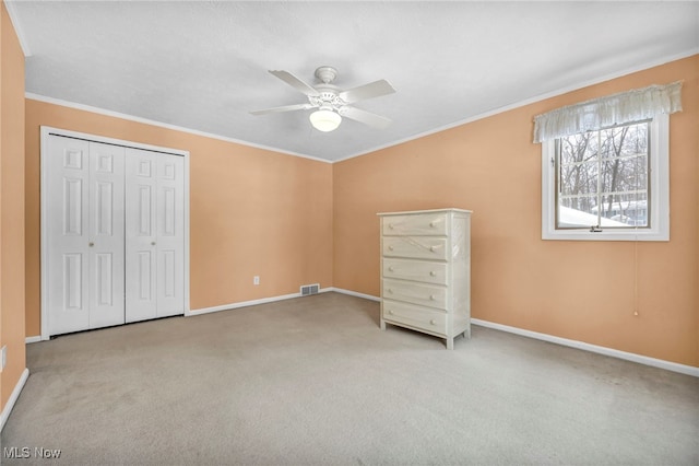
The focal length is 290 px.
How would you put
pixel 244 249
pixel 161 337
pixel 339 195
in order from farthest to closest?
pixel 339 195 > pixel 244 249 > pixel 161 337

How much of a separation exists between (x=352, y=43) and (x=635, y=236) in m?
2.67

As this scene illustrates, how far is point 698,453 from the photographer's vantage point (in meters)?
1.40

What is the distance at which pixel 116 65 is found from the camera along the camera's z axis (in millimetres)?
2318

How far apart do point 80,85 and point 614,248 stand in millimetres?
4906

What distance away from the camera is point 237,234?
4.17m

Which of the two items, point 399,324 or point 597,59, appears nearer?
point 597,59

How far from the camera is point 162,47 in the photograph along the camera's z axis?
210 cm

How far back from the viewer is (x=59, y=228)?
293 cm

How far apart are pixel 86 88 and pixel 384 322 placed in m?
3.68

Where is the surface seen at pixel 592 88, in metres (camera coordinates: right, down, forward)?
(2.14, -1.27, 2.55)

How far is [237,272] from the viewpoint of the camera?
4.16 meters

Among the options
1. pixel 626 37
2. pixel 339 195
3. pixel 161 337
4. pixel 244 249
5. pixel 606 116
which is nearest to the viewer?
pixel 626 37

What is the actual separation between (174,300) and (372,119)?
3223 mm

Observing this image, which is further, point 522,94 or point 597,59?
point 522,94

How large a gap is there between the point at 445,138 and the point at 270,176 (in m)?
2.60

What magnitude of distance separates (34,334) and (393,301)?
3.54m

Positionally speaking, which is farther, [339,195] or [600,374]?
[339,195]

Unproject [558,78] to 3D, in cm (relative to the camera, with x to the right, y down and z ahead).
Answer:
(182, -134, 252)

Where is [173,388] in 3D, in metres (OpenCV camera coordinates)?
(-1.21, 1.07, 1.99)

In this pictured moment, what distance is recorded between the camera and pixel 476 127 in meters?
3.32

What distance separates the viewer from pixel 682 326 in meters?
2.17

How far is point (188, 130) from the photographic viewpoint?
3.71 meters
